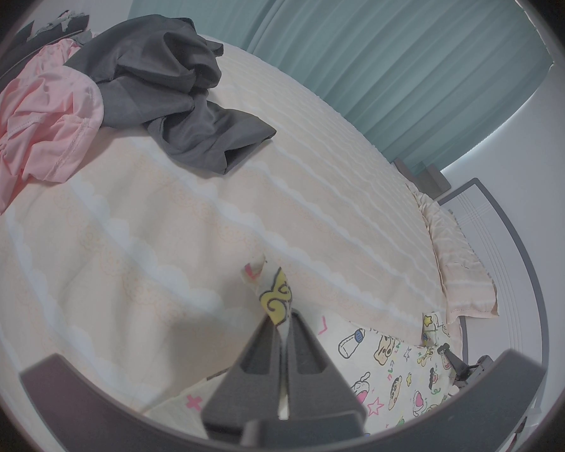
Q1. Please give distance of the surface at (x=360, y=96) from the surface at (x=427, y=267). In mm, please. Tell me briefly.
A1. From the surface at (x=360, y=96) to the surface at (x=427, y=267) it is 1118 millimetres.

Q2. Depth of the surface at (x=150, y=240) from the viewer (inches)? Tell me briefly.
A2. The surface at (x=150, y=240) sits 3.9 inches from the camera.

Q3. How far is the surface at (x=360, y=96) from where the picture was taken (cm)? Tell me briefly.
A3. The depth of the surface at (x=360, y=96) is 86.9 centimetres.

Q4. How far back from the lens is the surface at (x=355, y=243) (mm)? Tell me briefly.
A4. From where the picture was taken, the surface at (x=355, y=243) is about 225 millimetres away.

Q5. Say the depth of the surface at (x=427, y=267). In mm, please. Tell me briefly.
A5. From the viewpoint of this photo, the surface at (x=427, y=267) is 385 millimetres away.

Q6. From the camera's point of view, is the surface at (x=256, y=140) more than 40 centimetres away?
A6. No.

